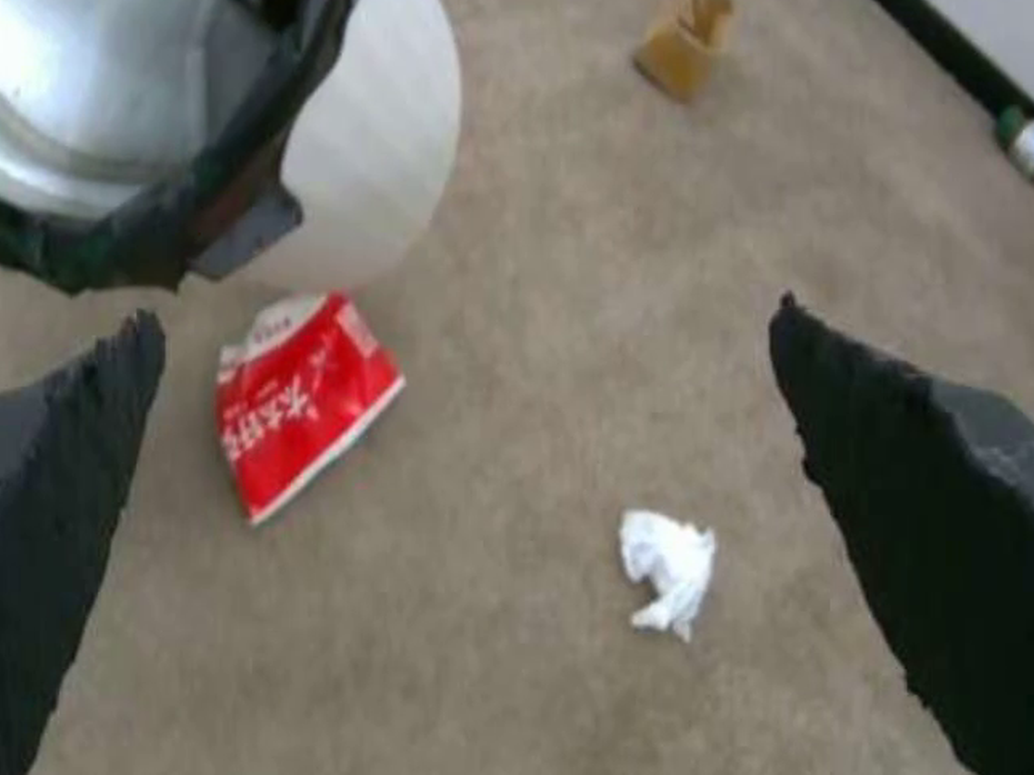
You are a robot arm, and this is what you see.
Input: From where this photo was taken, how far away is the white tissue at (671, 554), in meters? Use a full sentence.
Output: The distance from the camera to the white tissue at (671, 554) is 0.634 meters.
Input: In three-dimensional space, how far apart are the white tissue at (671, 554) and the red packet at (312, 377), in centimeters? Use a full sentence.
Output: The distance separating the white tissue at (671, 554) and the red packet at (312, 377) is roughly 30.9 centimeters.
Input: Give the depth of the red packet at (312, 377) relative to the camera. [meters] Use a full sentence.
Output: The red packet at (312, 377) has a depth from the camera of 0.625 meters.
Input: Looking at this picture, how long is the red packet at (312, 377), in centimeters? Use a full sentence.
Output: The longest measurement of the red packet at (312, 377) is around 14.6 centimeters.
